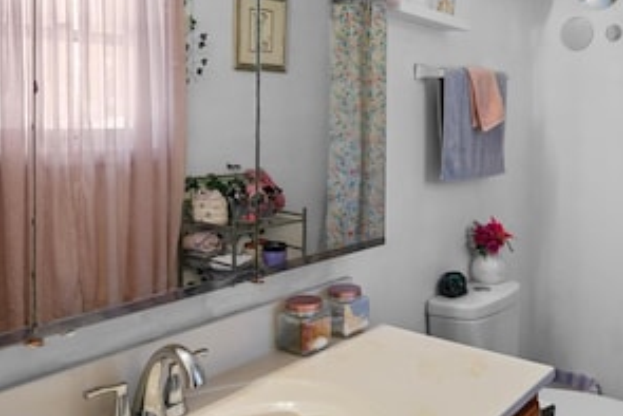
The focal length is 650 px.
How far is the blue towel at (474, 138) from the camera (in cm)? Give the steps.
Edge pixels: (474, 69), (471, 180)
Physical size ≈ 35.3 cm
Size in pixels = √((474 − 471)² + (180 − 69)²) = 111 px
Depth = focal length × physical size / size in pixels = 650 × 35.3 / 111 = 206.7 cm
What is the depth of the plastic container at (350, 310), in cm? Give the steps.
Edge pixels: (347, 281), (347, 338)
Physical size ≈ 13.7 cm
Size in pixels = 338 − 281 = 57 px
Depth = focal length × physical size / size in pixels = 650 × 13.7 / 57 = 156.2 cm
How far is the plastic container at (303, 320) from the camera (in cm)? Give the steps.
Edge pixels: (303, 294), (303, 355)
Physical size ≈ 13.8 cm
Size in pixels = 355 − 294 = 61 px
Depth = focal length × physical size / size in pixels = 650 × 13.8 / 61 = 147.0 cm
